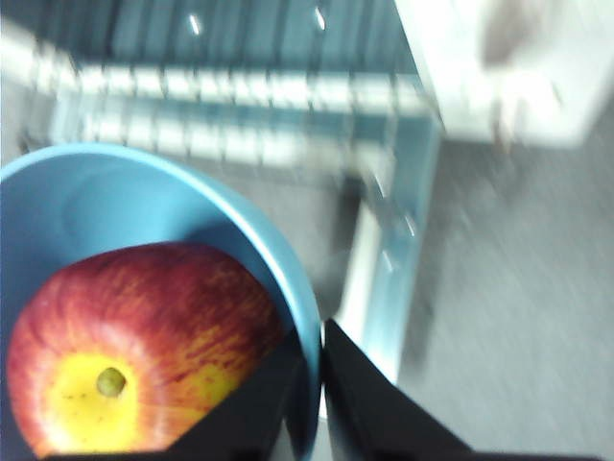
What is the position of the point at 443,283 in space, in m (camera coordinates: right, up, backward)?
(0.076, -0.032, -0.256)

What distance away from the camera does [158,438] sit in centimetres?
9.7

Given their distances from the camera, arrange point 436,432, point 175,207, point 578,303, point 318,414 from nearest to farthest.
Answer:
point 436,432
point 318,414
point 175,207
point 578,303

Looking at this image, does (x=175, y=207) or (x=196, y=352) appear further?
(x=175, y=207)

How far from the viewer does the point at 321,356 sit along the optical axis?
10.6cm

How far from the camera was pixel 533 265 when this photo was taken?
0.240m

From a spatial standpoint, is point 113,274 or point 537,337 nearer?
point 113,274

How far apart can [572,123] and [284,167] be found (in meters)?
0.173

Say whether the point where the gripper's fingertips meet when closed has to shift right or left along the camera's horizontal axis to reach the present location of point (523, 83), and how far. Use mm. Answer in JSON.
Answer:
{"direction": "right", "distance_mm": 79}

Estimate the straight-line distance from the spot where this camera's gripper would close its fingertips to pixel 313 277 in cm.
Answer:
16.3

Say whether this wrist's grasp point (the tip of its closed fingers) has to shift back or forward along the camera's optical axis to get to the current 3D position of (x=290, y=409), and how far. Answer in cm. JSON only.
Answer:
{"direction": "back", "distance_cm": 3.9}

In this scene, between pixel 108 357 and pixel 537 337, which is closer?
pixel 108 357

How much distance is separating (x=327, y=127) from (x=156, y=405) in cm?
22.9

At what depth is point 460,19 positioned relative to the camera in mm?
141

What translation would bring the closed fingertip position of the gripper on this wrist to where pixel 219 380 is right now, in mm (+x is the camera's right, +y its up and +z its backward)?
(-23, -5, 23)

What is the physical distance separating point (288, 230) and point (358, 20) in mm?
138

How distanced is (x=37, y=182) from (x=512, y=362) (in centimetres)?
23.5

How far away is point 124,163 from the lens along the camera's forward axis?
0.116 metres

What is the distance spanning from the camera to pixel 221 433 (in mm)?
70

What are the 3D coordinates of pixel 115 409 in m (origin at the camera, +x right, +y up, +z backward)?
(-0.047, -0.042, -0.102)

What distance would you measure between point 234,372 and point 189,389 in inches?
0.42

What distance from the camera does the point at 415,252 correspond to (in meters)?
0.264

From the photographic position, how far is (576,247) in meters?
0.234

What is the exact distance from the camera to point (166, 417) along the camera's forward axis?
97mm

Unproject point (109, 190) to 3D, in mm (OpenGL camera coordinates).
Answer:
(-59, 11, -126)

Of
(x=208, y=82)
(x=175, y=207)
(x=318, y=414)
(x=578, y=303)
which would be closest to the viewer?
(x=318, y=414)

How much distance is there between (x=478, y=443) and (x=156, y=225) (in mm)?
211
